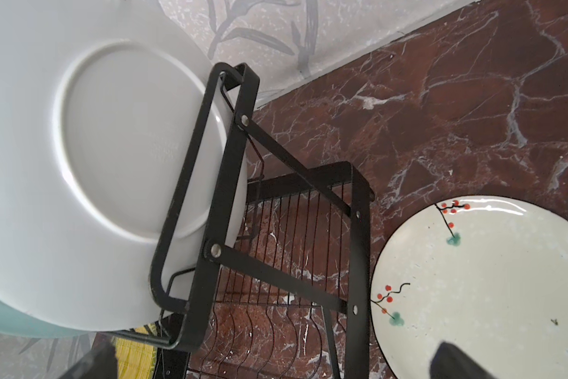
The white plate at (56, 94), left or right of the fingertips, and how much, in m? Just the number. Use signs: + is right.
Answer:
-0.10
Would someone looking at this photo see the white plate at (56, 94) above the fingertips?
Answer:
yes
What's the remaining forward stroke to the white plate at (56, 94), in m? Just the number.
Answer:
0.09
